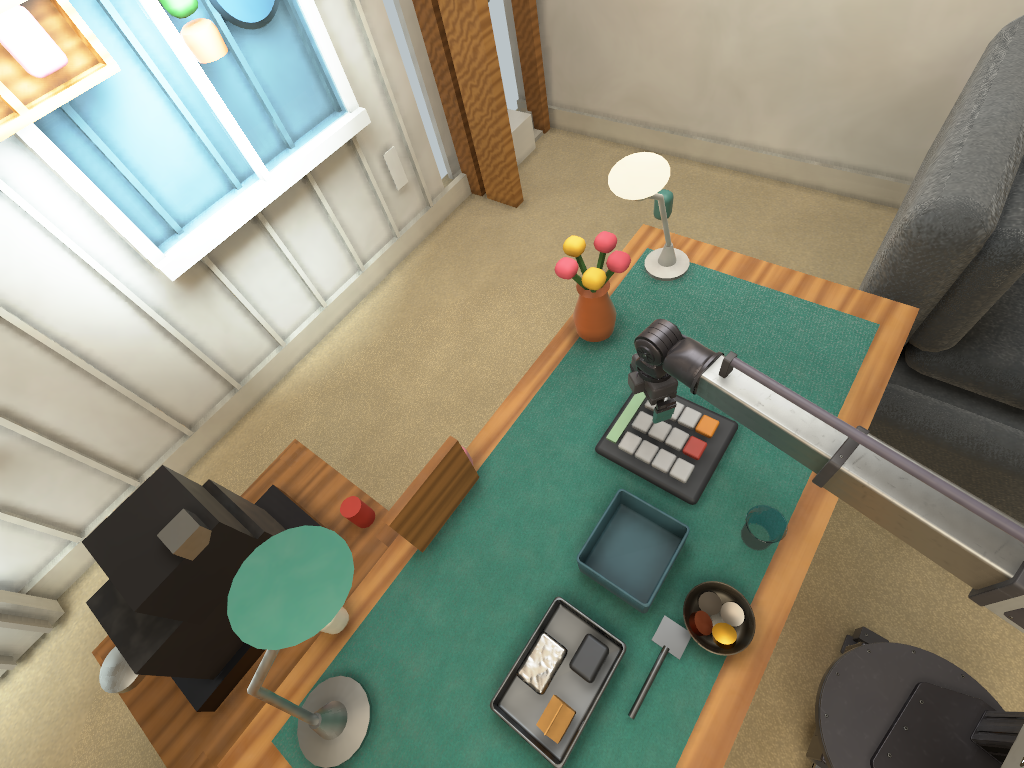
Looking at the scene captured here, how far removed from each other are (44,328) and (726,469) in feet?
6.992

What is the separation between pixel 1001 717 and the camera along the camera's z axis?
1125 millimetres

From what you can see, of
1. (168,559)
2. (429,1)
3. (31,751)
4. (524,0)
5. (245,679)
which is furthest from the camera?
(524,0)

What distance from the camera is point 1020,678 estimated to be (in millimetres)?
1398

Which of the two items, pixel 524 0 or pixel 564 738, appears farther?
pixel 524 0

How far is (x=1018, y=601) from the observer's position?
0.589 meters

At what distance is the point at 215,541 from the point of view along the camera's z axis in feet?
3.127

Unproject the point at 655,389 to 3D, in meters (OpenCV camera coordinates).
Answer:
(0.269, 0.010, 0.933)

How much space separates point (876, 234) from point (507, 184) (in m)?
1.831

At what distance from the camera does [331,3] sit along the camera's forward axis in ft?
6.407

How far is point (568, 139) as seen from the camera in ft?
10.359

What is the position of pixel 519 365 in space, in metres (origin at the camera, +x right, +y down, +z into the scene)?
(0.034, -0.085, 2.276)

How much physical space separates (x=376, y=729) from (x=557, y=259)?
2.176 metres

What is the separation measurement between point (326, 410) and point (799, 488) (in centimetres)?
196.2

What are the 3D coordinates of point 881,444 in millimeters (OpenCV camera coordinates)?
(487, 80, 657)

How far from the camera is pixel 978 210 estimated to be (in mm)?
1106

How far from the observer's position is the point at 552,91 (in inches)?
121.24

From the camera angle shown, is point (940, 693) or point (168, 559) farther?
point (940, 693)

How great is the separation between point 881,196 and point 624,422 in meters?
2.214

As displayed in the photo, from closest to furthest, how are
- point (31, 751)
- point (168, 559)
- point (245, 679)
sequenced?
point (168, 559), point (245, 679), point (31, 751)

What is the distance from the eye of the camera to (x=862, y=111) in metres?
2.201

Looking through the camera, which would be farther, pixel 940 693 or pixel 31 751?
pixel 31 751

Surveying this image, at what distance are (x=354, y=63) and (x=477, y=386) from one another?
1481 mm
